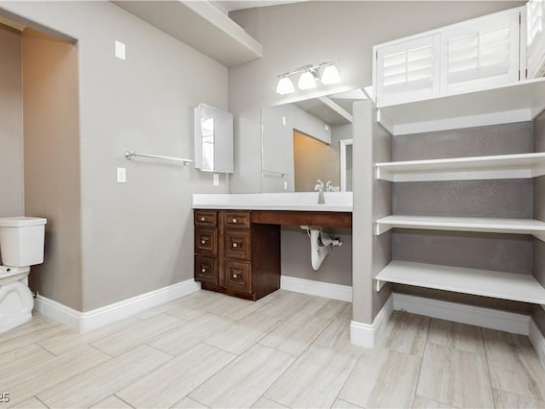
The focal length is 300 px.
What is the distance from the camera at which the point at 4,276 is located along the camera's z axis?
1998 mm

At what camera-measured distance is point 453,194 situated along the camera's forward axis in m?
2.17

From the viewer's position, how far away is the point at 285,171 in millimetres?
2862

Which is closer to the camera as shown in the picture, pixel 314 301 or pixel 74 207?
pixel 74 207

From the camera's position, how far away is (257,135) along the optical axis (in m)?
3.04

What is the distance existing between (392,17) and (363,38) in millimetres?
245

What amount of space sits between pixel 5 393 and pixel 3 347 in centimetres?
59

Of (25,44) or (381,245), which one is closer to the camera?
(381,245)

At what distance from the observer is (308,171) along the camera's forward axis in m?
2.72

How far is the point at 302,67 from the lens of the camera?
2.75 m

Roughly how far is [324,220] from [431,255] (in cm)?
87

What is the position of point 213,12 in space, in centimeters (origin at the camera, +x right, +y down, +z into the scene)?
(-48, -156, 242)

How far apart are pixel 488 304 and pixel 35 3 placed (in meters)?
3.47

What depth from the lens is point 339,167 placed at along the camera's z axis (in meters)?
2.53

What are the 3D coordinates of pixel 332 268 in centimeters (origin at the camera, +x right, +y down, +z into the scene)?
(53, 57, 269)

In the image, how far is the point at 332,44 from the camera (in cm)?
262

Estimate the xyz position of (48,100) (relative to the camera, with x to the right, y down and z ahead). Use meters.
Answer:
(-1.71, -0.79, 2.21)

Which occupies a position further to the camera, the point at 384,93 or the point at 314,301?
the point at 314,301

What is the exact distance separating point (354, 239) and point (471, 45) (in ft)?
4.61

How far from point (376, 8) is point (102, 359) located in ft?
10.2

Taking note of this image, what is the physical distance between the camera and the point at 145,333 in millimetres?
1970
